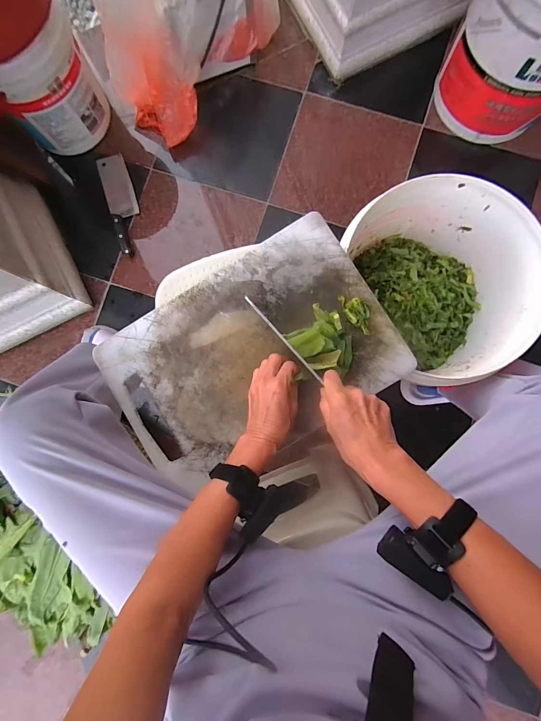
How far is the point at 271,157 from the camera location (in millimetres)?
1027

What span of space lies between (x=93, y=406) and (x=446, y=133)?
3.320ft

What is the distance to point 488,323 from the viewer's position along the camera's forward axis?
0.627 meters

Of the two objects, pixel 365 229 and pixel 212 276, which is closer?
pixel 212 276

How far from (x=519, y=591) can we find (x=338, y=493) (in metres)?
0.320

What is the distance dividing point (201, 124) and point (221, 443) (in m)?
0.832

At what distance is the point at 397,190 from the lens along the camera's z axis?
521 millimetres

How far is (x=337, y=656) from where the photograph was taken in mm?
296

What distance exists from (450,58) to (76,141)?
2.926 ft

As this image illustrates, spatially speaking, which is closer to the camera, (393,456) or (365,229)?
(393,456)

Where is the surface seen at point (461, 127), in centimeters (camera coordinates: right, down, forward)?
(45.7, -55.6, 80.4)

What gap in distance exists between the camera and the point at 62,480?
361 mm

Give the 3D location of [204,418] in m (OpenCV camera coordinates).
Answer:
(-0.095, 0.084, 0.486)

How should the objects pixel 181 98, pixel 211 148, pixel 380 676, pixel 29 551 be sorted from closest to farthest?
1. pixel 380 676
2. pixel 29 551
3. pixel 181 98
4. pixel 211 148

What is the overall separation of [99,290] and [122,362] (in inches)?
16.85

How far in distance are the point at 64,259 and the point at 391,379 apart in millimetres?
784

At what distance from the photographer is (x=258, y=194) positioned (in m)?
1.078

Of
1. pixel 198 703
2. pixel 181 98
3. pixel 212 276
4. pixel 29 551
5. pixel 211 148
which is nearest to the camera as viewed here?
pixel 198 703

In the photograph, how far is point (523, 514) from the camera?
13.70 inches

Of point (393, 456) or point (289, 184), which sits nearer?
point (393, 456)

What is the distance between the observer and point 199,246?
835mm

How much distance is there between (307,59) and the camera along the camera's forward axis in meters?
0.858

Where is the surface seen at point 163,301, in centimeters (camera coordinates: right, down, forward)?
(-16.2, -9.0, 51.2)
